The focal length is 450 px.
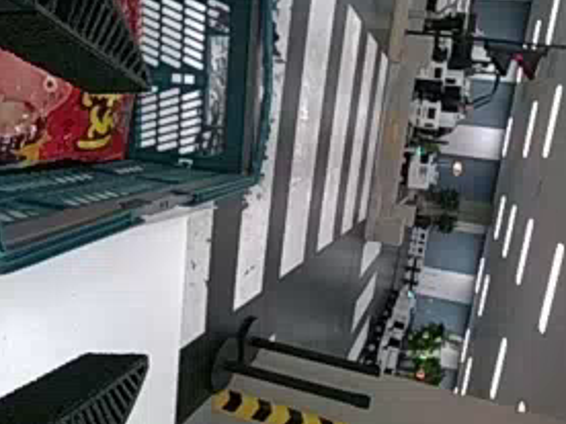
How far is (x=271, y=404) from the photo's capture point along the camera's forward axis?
99.72 inches

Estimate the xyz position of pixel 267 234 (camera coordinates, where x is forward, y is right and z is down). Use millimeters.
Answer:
(2988, -96, 152)

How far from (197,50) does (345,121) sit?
4080mm

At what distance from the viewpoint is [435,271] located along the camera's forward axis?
45.424 ft

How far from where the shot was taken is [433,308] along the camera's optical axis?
13.813 m

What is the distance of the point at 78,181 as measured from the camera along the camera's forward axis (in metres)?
0.376

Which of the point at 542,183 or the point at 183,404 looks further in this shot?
the point at 542,183

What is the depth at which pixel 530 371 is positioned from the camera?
5963mm

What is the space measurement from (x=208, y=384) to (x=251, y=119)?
2375 mm

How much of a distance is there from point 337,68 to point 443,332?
867.7 centimetres

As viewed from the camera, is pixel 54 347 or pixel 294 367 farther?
pixel 294 367

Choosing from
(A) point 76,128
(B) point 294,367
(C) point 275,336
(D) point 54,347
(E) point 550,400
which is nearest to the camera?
(A) point 76,128

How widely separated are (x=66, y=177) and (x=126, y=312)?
0.227 metres

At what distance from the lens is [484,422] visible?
8.321 ft

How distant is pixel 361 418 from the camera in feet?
8.180

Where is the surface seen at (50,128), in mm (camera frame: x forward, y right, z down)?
(351, -175, -64)

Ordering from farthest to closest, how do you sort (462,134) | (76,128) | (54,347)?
1. (462,134)
2. (54,347)
3. (76,128)

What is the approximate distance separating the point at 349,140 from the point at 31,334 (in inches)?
176.88

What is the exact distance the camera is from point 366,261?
720.4 cm

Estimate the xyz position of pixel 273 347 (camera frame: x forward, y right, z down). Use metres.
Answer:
(2.908, -0.056, 0.889)

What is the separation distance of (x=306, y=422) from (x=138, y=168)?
7.676 feet

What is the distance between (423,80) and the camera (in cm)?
856.5

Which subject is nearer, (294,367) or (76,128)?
(76,128)
